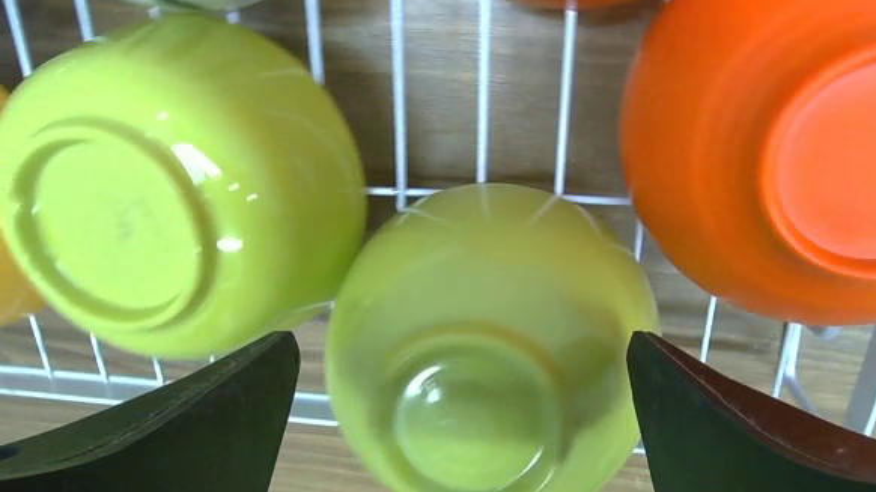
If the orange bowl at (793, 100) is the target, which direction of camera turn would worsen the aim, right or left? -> left
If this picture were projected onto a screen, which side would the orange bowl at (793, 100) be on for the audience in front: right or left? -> right
